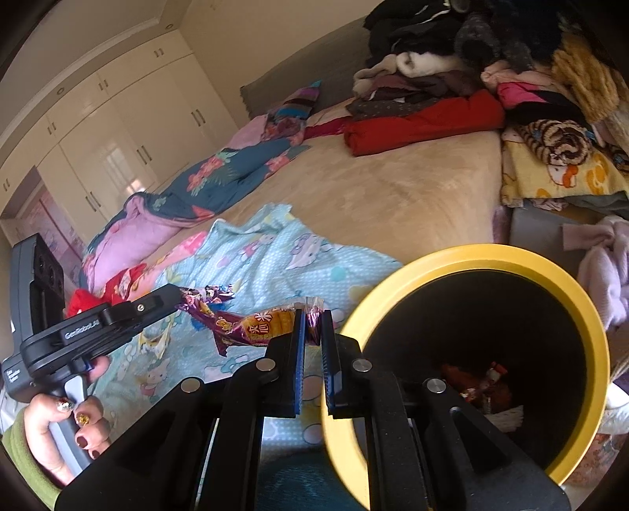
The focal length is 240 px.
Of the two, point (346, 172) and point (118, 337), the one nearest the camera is point (118, 337).
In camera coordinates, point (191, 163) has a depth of 8.2 feet.
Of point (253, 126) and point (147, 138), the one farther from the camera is point (147, 138).
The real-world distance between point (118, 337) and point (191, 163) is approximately 9.7 feet.
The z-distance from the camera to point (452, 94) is 1.7 feet.
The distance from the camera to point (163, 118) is 6.8 feet.
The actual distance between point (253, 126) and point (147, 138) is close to 5.8 feet.
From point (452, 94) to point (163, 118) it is 9.6 feet.
